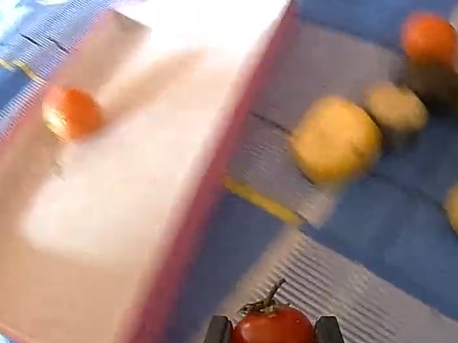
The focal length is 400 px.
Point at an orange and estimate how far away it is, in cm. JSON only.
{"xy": [427, 35], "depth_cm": 22.4}
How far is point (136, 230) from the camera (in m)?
0.216
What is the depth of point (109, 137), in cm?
26.6
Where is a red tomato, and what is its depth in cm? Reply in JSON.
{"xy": [275, 337], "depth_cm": 11.0}
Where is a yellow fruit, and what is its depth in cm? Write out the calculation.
Position in the image: (337, 140)
Endpoints: (304, 173), (365, 111)
Span in the image = sqrt((365 - 304)**2 + (173 - 111)**2) = 87 px
Real span ~ 4.6 cm
Depth = focal length * real span / span in the image = 400 * 4.6 / 87 = 21.1 cm
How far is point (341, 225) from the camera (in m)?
0.199
